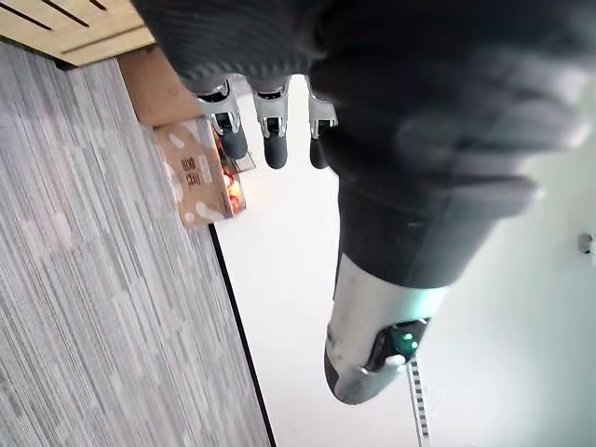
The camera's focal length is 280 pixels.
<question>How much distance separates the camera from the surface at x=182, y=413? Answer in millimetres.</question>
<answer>1141 mm.</answer>
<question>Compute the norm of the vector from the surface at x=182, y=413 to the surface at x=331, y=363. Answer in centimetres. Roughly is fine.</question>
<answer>134 cm.</answer>
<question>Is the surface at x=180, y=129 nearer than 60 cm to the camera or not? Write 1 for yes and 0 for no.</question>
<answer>0</answer>
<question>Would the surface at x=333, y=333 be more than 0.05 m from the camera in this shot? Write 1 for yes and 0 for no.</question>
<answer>1</answer>
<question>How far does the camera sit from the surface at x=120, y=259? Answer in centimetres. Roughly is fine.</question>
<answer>95 cm.</answer>
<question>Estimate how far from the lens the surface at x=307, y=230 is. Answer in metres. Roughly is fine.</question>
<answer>1.60 m.</answer>
